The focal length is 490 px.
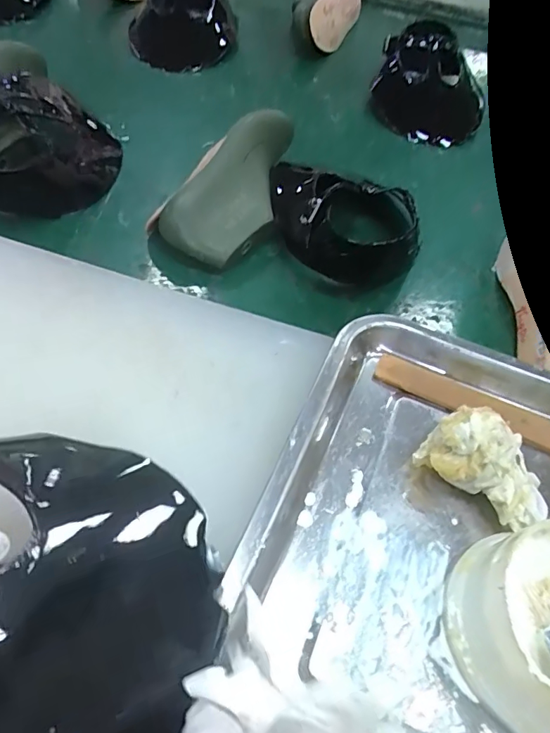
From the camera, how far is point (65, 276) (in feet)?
1.27

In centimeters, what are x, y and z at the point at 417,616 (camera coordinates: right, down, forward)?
(7.5, 13.2, 25.8)

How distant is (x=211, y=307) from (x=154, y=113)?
0.38 metres

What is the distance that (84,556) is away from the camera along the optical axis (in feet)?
0.84

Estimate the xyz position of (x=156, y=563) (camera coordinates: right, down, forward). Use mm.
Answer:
(-64, 105, 262)

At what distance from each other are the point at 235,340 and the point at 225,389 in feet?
0.15

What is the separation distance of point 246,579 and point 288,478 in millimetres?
60

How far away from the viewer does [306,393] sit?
32.1 cm

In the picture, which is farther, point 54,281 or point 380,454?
point 54,281

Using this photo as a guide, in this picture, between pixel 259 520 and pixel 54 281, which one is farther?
pixel 54 281

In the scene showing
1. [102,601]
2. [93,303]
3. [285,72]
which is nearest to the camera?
[102,601]

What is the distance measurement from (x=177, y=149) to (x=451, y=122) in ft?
1.11

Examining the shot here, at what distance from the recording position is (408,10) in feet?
2.84

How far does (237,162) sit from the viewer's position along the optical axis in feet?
1.54

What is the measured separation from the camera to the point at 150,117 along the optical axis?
0.62 meters

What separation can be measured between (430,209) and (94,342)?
0.37m

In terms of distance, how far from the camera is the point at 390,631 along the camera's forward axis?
253 mm

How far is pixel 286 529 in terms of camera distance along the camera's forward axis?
274mm

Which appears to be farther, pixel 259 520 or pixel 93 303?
pixel 93 303

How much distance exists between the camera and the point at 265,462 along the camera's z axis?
290mm

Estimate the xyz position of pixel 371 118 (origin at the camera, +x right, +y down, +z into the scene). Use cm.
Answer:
(12.7, -32.5, 64.0)

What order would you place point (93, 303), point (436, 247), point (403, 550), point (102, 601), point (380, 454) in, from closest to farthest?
point (102, 601) < point (403, 550) < point (380, 454) < point (93, 303) < point (436, 247)

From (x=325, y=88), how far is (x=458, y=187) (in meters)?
0.24
